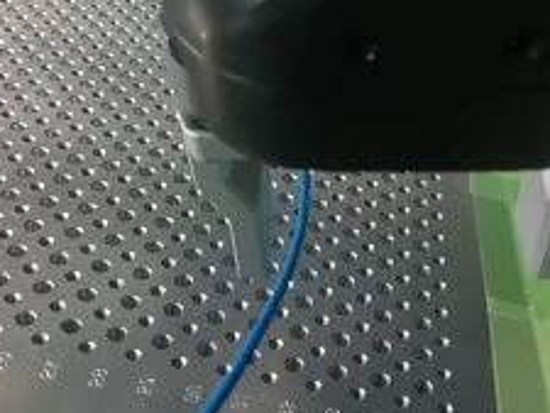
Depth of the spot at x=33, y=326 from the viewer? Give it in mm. 335 mm
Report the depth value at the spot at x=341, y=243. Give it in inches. 15.9 in
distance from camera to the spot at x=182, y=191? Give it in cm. 42.2 cm
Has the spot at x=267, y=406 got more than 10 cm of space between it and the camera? yes
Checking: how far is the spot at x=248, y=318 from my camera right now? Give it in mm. 353 mm
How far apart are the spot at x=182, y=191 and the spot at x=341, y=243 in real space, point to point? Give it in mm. 94 mm
